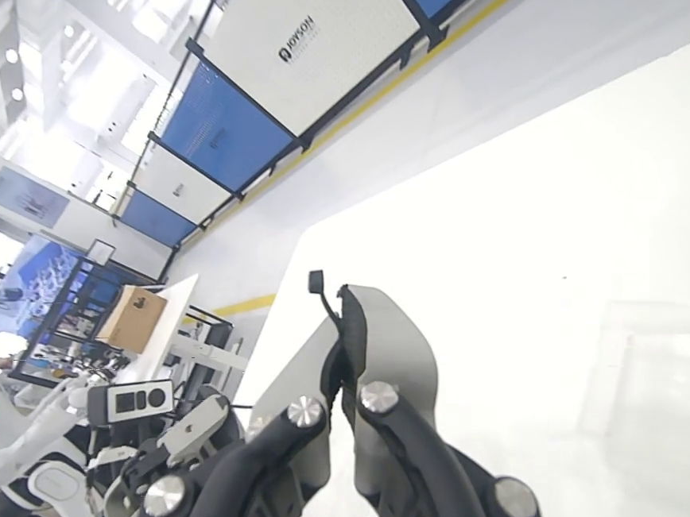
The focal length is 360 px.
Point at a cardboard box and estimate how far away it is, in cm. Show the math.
Position in the image: (133, 318)
Edges: (117, 348), (146, 290)
Span in pixels = sqrt((146 - 117)^2 + (348 - 290)^2) = 65 px
Actual span ≈ 29.9 cm
Depth = focal length * actual span / span in pixels = 360 * 29.9 / 65 = 165.6 cm
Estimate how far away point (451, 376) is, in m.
0.361
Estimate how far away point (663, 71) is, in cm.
32.5
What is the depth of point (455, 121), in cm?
177.3
